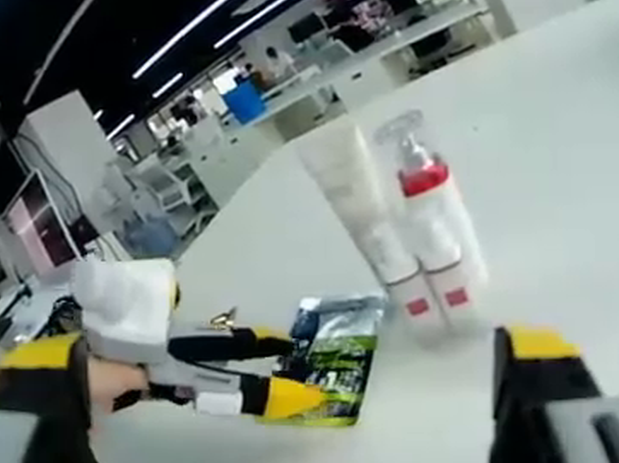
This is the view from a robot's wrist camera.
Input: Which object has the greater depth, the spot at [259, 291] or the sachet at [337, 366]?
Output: The spot at [259, 291]
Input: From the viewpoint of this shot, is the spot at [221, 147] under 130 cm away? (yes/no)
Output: No
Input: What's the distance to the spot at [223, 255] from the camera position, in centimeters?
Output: About 70 cm
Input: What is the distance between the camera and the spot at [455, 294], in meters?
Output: About 0.23 m
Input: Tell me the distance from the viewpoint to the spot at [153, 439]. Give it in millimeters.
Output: About 332 mm
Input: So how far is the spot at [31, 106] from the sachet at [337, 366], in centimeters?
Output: About 529 cm
